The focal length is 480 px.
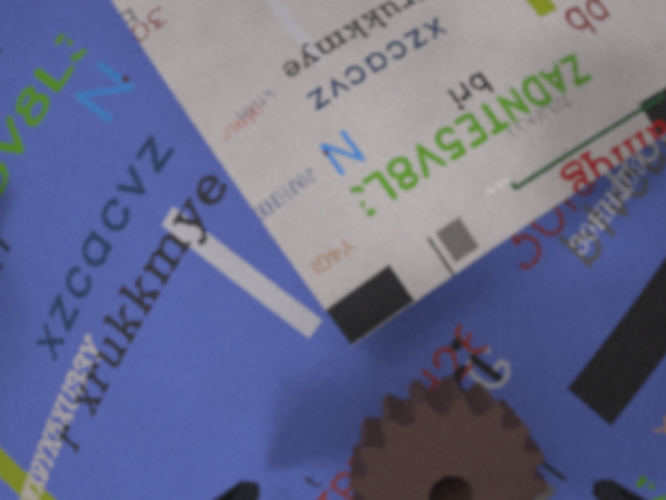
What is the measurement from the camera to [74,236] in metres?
0.140

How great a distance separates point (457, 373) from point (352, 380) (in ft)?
0.097

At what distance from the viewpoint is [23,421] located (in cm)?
14.2

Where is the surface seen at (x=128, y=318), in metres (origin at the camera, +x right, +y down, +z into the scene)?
(-0.062, 0.018, 0.138)

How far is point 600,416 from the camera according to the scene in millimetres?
124

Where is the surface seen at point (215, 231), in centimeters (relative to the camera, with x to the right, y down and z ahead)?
(-3.3, -0.6, 13.5)

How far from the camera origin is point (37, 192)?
141 mm

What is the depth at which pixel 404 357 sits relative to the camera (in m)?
0.130

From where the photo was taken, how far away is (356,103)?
0.115 meters

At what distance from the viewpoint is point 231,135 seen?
11.7cm

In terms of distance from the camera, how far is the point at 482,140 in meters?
0.112

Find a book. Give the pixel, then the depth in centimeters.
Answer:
[388, 23], 11.4 centimeters

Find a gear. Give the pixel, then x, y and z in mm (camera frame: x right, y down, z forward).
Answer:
(436,455), at (24, 49, 107)

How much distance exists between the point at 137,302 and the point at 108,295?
0.036 ft
